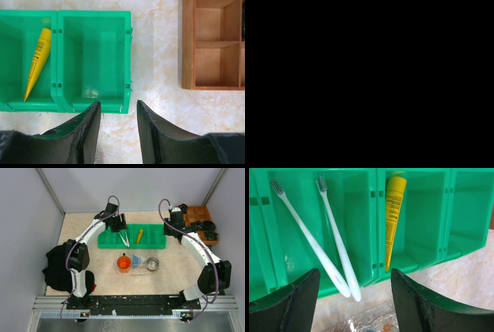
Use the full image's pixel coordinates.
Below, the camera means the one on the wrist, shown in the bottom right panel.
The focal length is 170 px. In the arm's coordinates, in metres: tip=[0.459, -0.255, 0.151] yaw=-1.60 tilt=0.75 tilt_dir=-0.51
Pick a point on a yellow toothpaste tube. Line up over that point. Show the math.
Yellow toothpaste tube: at (392, 219)
Going straight down, the gripper lands at: (322, 246)
Offset right in the image ≈ 0.105 m
Offset up in the image ≈ 0.040 m
Image right, in the arm's axes = (cos(yaw), sin(yaw)) = (cos(-1.60), sin(-1.60)) = (-0.029, -1.000)
Image up, in the arm's axes = (-sin(yaw), cos(yaw)) = (1.000, -0.029)
Move = offset right × image right + offset up × image up = 0.105 × (-0.029, -1.000) + 0.040 × (1.000, -0.029) = (0.037, -0.106) m
New position = tip + move = (0.459, -0.255) + (0.037, -0.106) = (0.496, -0.361) m
Distance to move = √(0.037² + (-0.106)²) = 0.112 m
Lined up to begin with (within 0.02 m)? 0.112 ≥ 0.02, so no
